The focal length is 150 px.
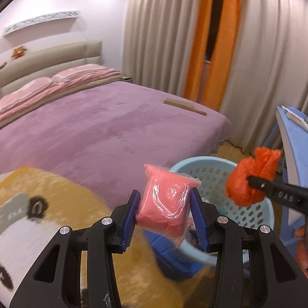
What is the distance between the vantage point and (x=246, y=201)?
0.179 metres

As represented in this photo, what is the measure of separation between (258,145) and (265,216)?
1543mm

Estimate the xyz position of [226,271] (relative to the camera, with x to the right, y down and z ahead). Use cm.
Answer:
(2.8, 4.7, 3.9)

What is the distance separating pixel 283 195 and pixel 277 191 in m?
0.010

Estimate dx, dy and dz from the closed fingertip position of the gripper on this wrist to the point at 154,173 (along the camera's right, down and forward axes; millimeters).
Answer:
(-10, -20, 4)

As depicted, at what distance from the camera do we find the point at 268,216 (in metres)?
0.227

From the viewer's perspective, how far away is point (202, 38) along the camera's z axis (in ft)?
3.994

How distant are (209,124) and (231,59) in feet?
3.347

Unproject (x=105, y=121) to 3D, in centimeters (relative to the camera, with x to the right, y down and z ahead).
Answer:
(-28.0, -18.5, 80.1)

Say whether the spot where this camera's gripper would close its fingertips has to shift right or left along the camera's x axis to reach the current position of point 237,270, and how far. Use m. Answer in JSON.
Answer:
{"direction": "right", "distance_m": 0.022}

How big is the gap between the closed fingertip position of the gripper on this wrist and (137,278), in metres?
0.123

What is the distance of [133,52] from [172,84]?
0.961 meters

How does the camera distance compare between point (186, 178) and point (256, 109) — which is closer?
point (186, 178)

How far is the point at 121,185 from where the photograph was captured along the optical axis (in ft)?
1.562

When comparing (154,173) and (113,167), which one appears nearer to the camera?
(154,173)

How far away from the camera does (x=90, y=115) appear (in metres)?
0.862

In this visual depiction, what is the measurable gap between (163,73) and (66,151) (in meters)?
1.704

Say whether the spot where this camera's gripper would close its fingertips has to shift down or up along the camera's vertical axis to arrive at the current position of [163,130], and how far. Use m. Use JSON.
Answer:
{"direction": "up", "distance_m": 0.164}

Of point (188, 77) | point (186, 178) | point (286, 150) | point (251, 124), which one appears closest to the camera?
point (186, 178)

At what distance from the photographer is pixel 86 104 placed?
40.05 inches

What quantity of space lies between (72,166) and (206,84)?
5.444 ft

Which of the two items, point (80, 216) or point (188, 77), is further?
point (188, 77)

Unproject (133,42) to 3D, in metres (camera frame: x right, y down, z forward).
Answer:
(-0.371, -1.783, 1.826)

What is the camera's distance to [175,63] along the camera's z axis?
1.593 m

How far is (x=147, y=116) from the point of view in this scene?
0.883m

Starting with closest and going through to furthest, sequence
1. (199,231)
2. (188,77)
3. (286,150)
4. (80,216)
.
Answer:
1. (199,231)
2. (80,216)
3. (286,150)
4. (188,77)

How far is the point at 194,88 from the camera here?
1.624 m
